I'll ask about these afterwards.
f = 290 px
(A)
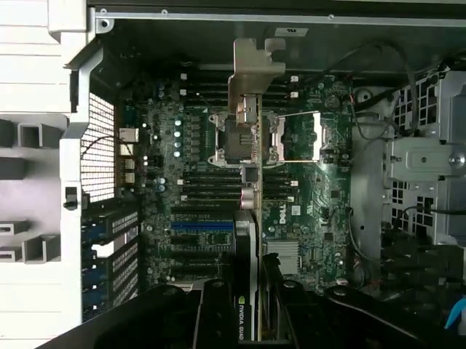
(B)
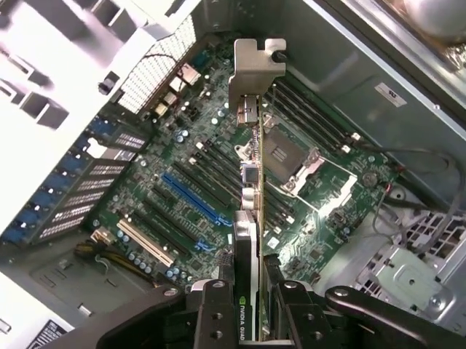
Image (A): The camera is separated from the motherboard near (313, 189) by 15.5 in.
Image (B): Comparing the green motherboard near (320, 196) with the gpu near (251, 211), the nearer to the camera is the gpu.
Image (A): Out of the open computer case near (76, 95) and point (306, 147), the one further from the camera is point (306, 147).
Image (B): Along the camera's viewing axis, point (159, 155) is 14.9 in out.
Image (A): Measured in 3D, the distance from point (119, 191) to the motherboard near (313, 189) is 10.1 in.
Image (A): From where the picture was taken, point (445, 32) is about 10.2 in away.
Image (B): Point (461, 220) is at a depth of 13.2 in.
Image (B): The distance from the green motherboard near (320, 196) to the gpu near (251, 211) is 9.8 in.
